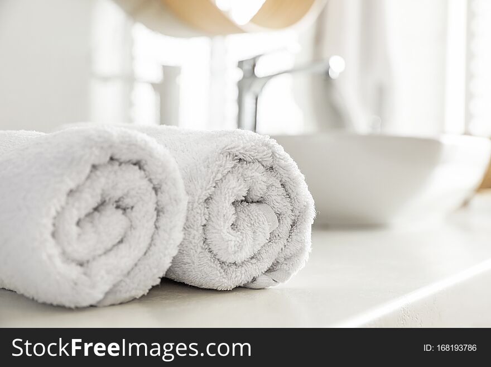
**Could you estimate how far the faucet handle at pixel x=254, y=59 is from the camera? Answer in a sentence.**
It's about 113.2 centimetres away.

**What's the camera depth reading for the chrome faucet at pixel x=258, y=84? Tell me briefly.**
About 113.8 centimetres.

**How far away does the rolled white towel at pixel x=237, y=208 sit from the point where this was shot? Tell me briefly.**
Around 68.5 centimetres.

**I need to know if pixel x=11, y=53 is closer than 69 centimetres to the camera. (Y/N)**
N

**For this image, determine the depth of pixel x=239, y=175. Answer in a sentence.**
The depth is 67.7 centimetres.

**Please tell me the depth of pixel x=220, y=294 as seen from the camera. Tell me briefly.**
Close to 68.5 centimetres.

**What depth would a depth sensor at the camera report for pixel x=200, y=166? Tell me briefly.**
Maybe 66.8 centimetres.

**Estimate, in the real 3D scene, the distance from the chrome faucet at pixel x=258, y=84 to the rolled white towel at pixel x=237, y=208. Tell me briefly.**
Around 48.1 centimetres.

